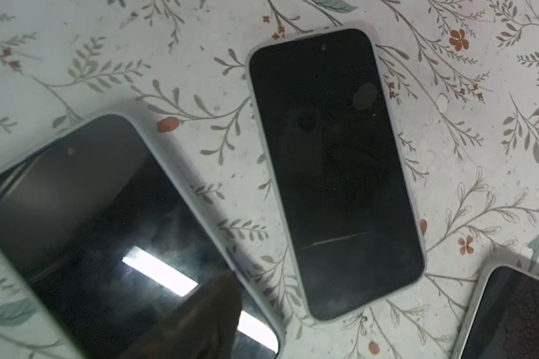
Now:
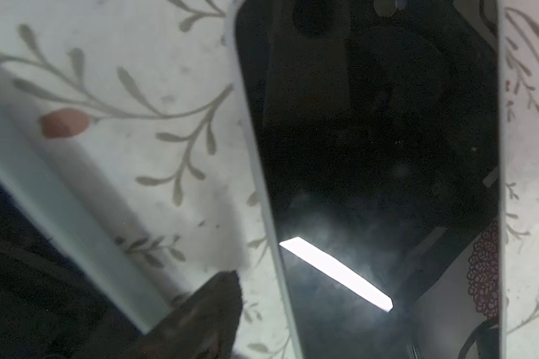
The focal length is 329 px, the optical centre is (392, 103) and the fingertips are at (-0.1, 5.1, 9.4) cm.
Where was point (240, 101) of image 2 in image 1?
[253, 106]
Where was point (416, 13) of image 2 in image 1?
[332, 50]
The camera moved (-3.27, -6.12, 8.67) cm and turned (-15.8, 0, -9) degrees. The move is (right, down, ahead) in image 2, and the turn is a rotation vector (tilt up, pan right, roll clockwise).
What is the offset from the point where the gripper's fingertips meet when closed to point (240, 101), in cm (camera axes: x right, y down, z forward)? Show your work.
Match in image 1: (253, 106)
Lens distortion: small
Without the rotation = (253, 106) rotated by (15.8, 0, 9) degrees = (255, -10)
Parallax in y = -10 - 101 = -111 px
Pixels from centre = -10 - 103 = -113 px
Depth = (focal length * move down - pixels from centre * move ahead) / parallax = (329 * (-6.12) - (-113) * 8.67) / (-111) = (-2013.48 - (-979.71)) / (-111) = -1033.77 / (-111) = 9.3 cm
Right of the camera = (x - centre x) * depth / focal length = (240 - 392) * 9.3 / 329 = -4.3 cm
Down from the camera = (y - centre y) * depth / focal length = (101 - 103) * 9.3 / 329 = -0.1 cm
From the fingertips = (right, down, depth) - fingertips = (-4.3, -0.1, 9.3) - (-0.1, 5.1, 9.4) = (-4.2, -5.2, -0.1) cm
Between the fingers? no
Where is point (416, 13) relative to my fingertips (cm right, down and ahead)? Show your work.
Match in image 1: (332, 50)
Lens distortion: small
Without the rotation = (332, 50) rotated by (15.8, 0, 9) degrees = (344, -60)
Parallax in y = -60 - 13 = -73 px
Pixels from centre = -60 - 103 = -163 px
Depth = (focal length * move down - pixels from centre * move ahead) / parallax = (329 * (-6.12) - (-163) * 8.67) / (-73) = (-2013.48 - (-1413.21)) / (-73) = -600.27 / (-73) = 8.2 cm
Right of the camera = (x - centre x) * depth / focal length = (416 - 392) * 8.2 / 329 = 0.6 cm
Down from the camera = (y - centre y) * depth / focal length = (13 - 103) * 8.2 / 329 = -2.2 cm
From the fingertips = (right, down, depth) - fingertips = (0.6, -2.2, 8.2) - (-0.1, 5.1, 9.4) = (0.7, -7.3, -1.2) cm
Between the fingers? no
